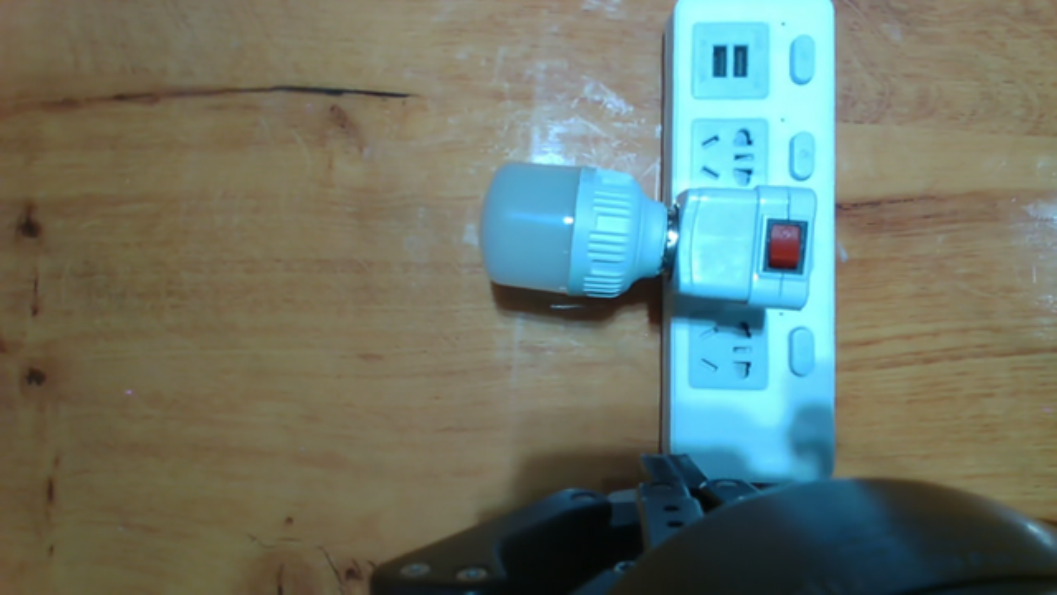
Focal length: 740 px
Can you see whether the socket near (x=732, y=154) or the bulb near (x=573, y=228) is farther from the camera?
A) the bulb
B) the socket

B

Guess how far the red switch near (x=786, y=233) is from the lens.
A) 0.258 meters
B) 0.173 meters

A

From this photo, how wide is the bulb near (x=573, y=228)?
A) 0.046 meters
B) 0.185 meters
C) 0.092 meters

A

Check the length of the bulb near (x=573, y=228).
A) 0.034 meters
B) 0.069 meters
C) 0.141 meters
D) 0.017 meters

B

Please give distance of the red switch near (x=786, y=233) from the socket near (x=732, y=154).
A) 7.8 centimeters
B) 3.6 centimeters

A

